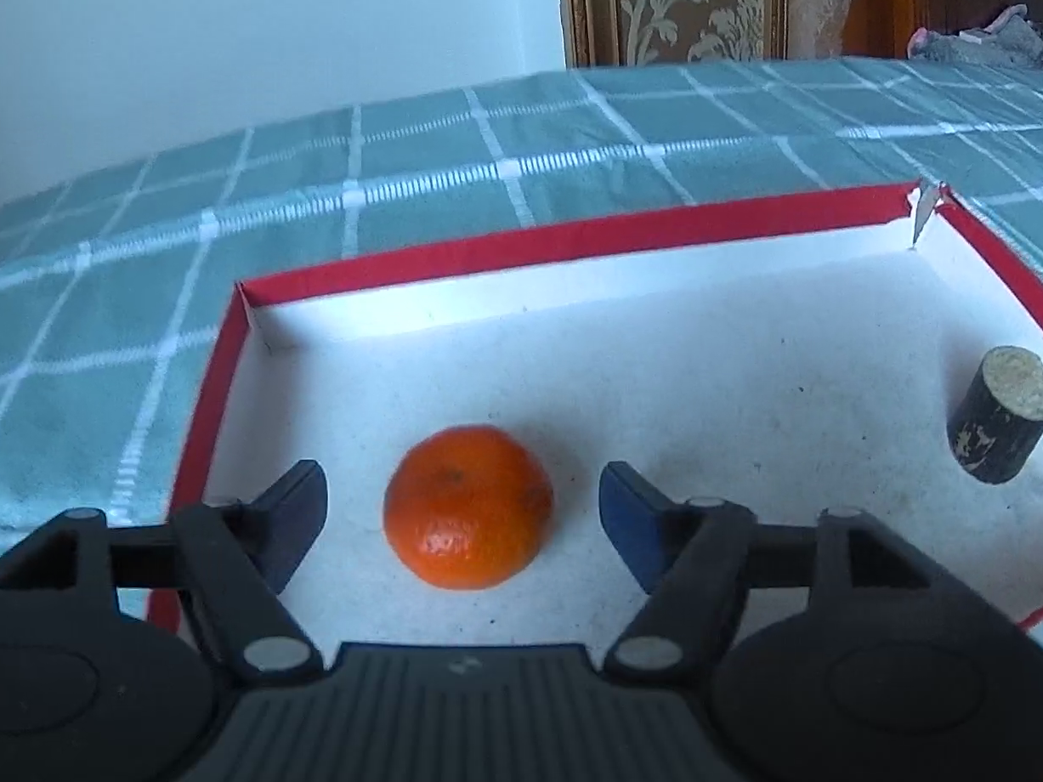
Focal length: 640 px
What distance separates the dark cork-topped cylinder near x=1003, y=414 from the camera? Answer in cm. 14.2 centimetres
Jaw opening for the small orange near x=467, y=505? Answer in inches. 1.7 inches
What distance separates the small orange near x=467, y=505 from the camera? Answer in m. 0.150 metres
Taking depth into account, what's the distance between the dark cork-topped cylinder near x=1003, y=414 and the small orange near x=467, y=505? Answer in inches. 6.6 inches
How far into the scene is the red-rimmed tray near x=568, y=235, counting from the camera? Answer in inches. 9.6 inches
